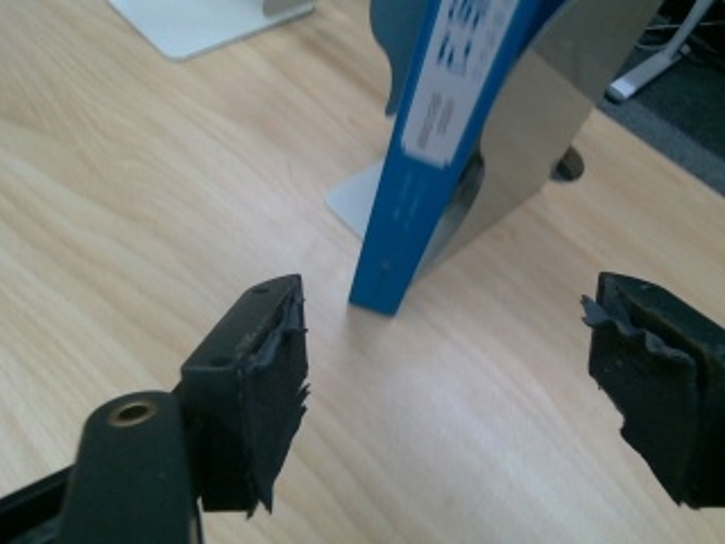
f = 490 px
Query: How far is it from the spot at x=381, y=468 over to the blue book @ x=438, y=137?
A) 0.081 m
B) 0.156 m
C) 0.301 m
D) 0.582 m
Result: B
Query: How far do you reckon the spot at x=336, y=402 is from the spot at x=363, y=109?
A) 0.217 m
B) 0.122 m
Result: A
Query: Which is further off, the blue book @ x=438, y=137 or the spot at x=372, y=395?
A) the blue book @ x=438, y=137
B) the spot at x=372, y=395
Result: B
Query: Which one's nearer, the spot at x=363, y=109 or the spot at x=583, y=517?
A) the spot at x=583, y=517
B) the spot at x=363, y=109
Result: A
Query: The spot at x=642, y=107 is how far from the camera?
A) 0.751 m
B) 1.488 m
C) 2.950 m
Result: B
